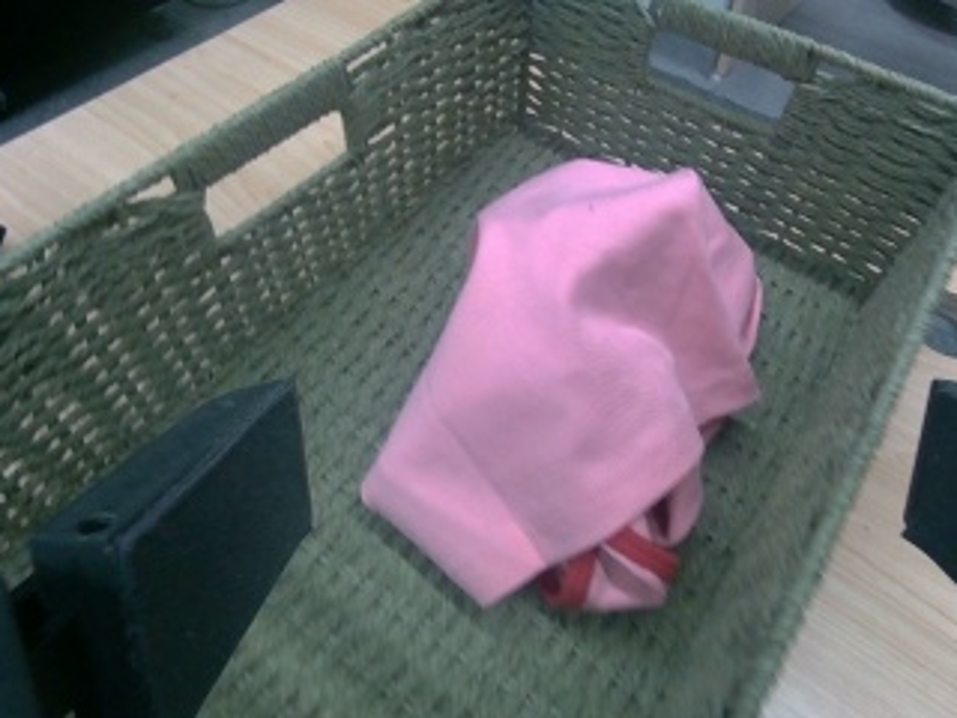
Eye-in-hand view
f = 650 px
How big is the pink cloth along its longest side? Tell me briefly. It measures roughly 18.1 centimeters.
How broad is the pink cloth? Tell me briefly. Just about 10.8 centimeters.
Estimate the real-world distance between the wooden worktop @ (892, 620) and the pink cloth @ (590, 360). Tell me briefly. It comes to 17.3 centimeters.
How far back from the lens is the wooden worktop? Tell me briefly. Roughly 27.1 centimeters from the viewpoint.
The pink cloth — depth? Tell me briefly. 23.3 centimeters or so.
